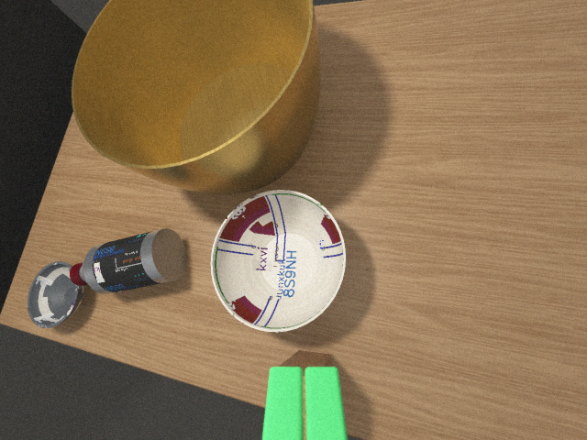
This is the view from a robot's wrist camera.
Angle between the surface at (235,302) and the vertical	22°
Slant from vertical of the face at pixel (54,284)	47°
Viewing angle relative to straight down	20°
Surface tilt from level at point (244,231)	56°
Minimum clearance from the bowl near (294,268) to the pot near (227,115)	1.6 centimetres
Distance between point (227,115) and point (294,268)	24.4 centimetres
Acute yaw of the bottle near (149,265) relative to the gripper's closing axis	9°
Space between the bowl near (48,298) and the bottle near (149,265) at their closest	0.5 centimetres
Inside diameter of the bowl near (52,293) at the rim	8.0 centimetres
